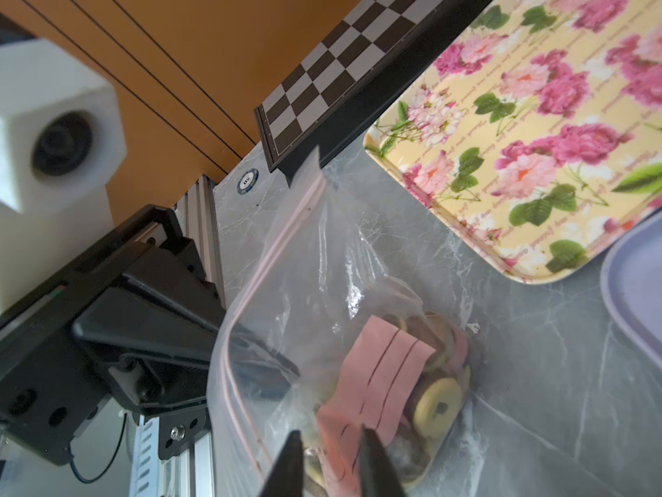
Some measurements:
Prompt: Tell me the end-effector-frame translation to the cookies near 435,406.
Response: 4.5 centimetres to the right, 2.4 centimetres down, 3.5 centimetres forward

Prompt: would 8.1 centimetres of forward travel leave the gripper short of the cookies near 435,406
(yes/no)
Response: No

